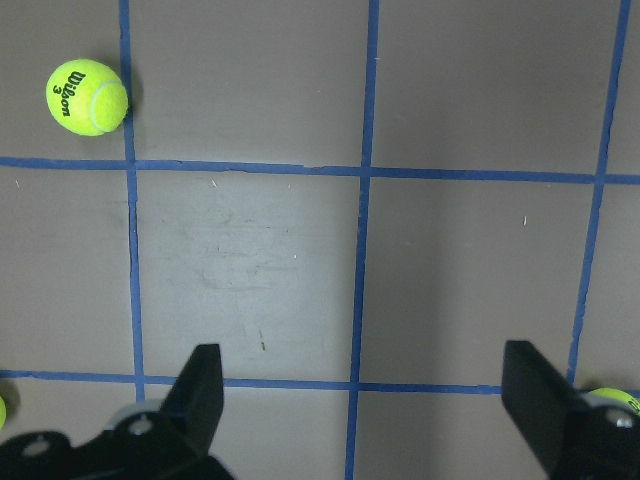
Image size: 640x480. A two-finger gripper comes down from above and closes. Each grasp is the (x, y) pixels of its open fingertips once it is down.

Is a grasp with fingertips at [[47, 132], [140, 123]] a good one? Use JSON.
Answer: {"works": false, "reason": "slips"}

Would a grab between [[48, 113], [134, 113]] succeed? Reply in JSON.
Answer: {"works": true}

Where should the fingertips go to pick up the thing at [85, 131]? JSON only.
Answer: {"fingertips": [[86, 147], [96, 49]]}

